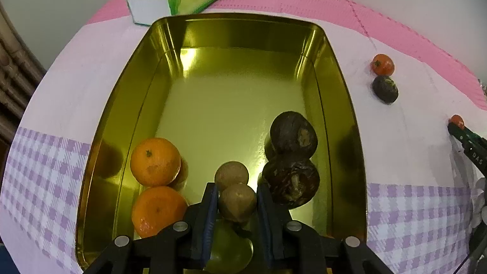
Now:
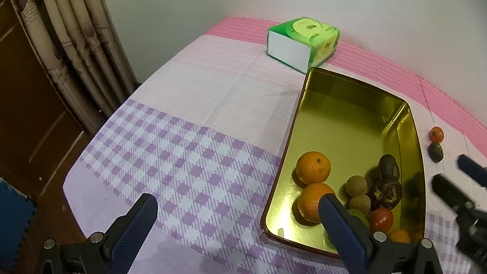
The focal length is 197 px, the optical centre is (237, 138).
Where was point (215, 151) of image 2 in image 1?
[68, 164]
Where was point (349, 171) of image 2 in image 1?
[224, 150]
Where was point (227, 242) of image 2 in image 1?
hidden
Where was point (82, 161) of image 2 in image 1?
[1, 204]
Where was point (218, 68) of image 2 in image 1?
[82, 60]
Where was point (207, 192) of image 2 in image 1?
[67, 213]
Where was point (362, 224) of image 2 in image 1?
on the gripper
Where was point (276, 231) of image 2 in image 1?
hidden
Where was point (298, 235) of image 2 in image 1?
hidden
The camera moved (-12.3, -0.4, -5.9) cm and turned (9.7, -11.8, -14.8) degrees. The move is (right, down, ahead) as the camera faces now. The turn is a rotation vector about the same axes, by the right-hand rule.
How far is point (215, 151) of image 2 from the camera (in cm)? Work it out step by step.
In image 1: (68, 164)
Lens distortion: too large to triangulate
Depth ≈ 23.8 cm
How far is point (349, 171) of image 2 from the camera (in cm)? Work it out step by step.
In image 1: (224, 150)
Lens distortion: too large to triangulate
Depth ≈ 21.3 cm
